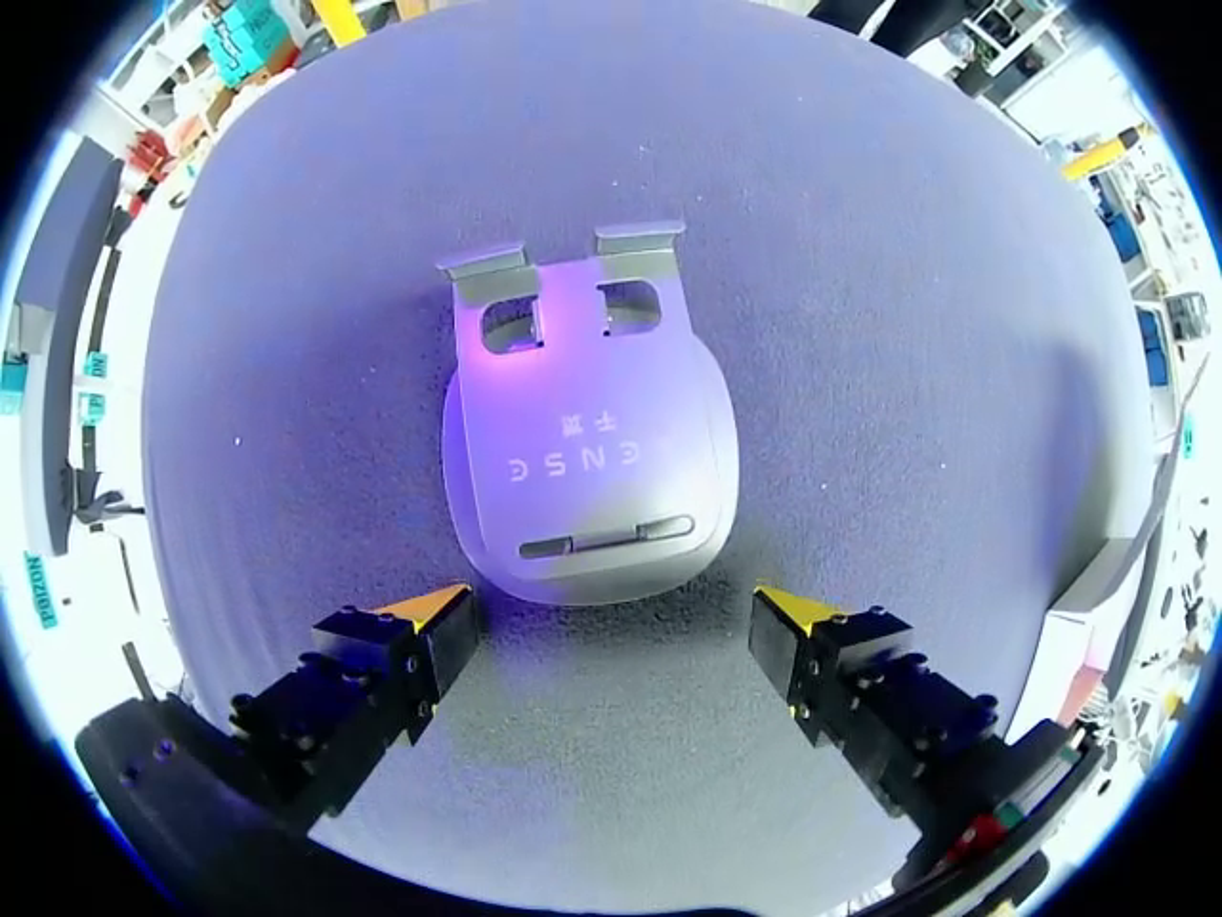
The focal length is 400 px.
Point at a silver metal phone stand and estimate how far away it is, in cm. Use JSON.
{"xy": [589, 461], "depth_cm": 9.2}
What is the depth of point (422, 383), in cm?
10.8
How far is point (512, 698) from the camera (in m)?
0.108
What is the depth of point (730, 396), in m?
0.113
